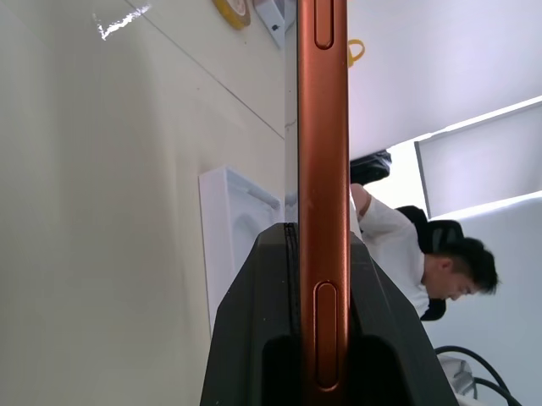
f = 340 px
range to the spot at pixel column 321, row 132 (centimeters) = 6.2
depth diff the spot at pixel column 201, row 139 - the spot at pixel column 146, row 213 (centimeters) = 7.2
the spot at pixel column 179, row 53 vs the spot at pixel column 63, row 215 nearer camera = spot at pixel column 63, row 215
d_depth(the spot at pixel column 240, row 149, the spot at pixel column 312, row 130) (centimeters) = 24.5
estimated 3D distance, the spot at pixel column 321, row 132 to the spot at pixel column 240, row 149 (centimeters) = 25.1
